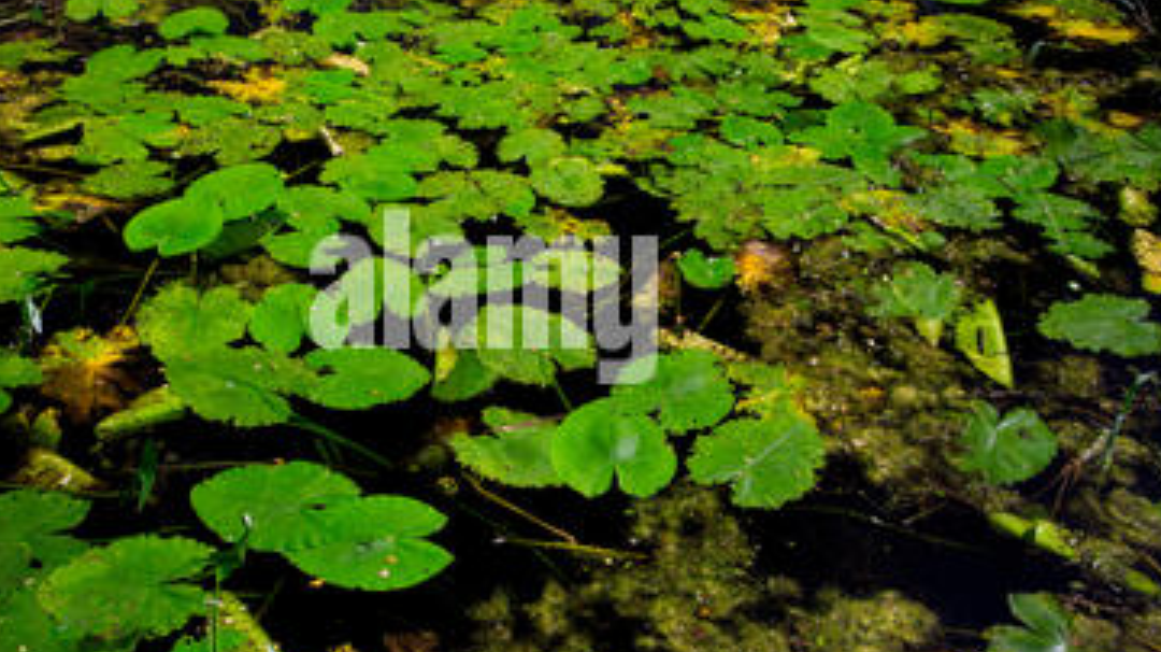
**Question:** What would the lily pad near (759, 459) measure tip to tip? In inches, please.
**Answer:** About 6.8 inches

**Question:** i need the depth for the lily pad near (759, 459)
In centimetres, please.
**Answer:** About 133.3 centimetres

